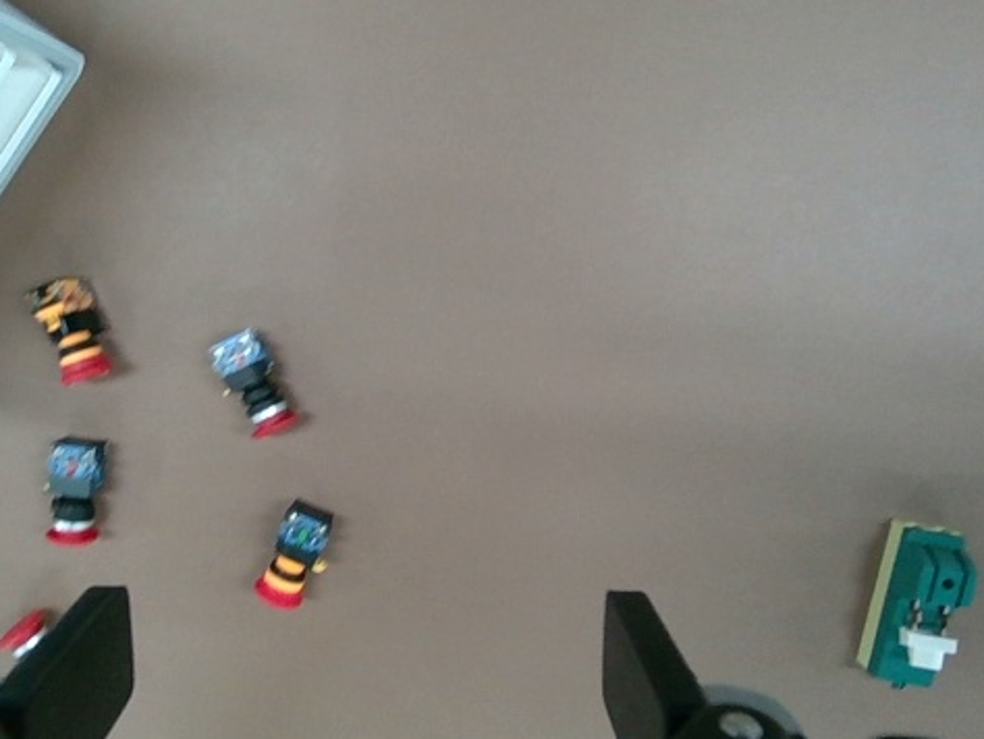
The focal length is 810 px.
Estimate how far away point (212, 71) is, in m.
0.58
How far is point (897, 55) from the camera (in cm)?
58.0
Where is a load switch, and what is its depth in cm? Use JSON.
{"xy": [920, 600], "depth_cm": 58.4}
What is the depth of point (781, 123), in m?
0.59
